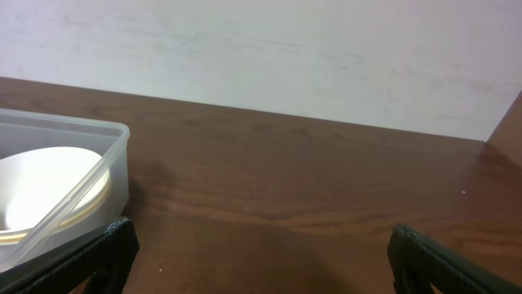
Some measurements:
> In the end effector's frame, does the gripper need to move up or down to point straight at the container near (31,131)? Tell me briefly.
It's down in the gripper's frame.
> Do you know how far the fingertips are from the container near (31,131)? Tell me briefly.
It's 0.319 metres.
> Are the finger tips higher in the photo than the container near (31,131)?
No.
